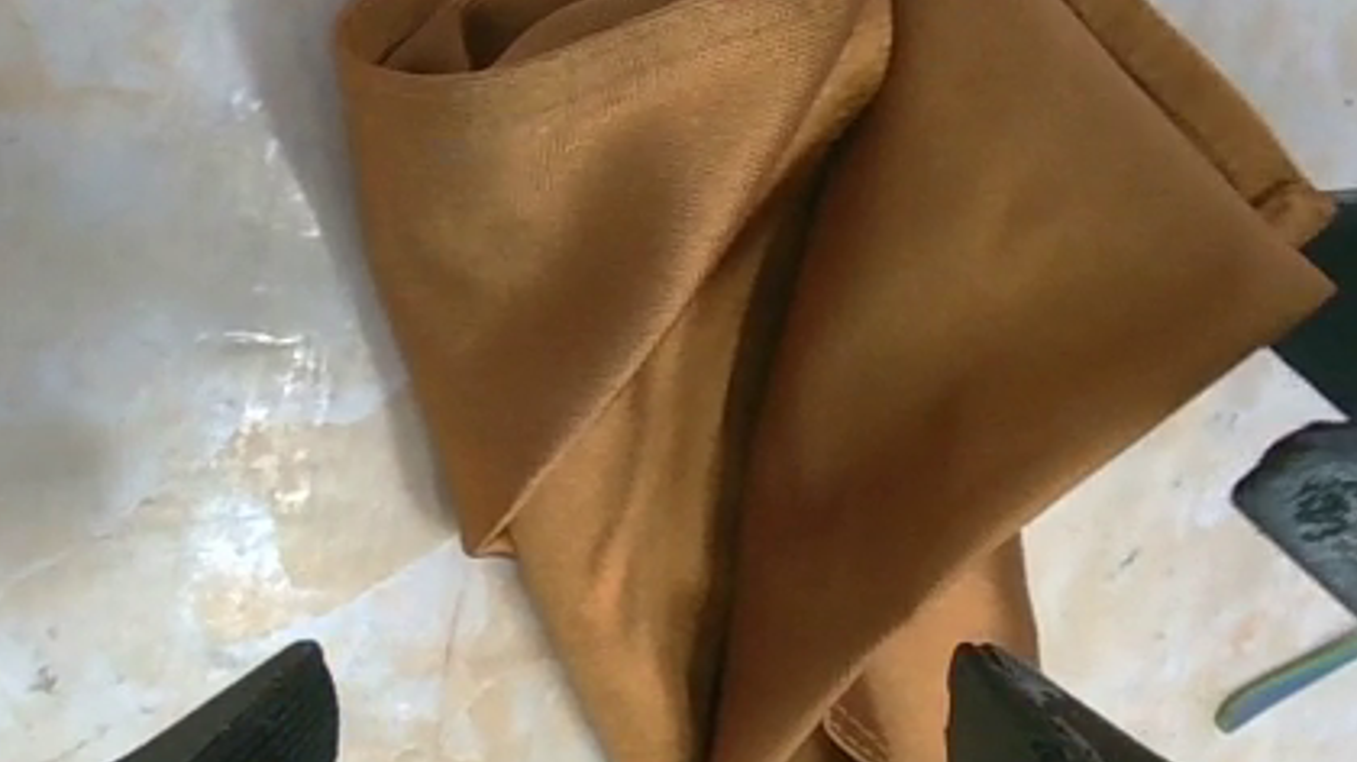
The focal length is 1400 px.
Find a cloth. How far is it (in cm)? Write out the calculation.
Position in the image: (844, 217)
Endpoints: (559, 658), (1325, 202)
Span in pixels = sqrt((1325 - 559)^2 + (658 - 202)^2) = 891 px
Actual span: about 12.0 cm
Distance = focal length * actual span / span in pixels = 1400 * 12.0 / 891 = 18.9 cm
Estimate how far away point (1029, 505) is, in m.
0.18
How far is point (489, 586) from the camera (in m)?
0.20
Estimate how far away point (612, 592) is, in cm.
20.3
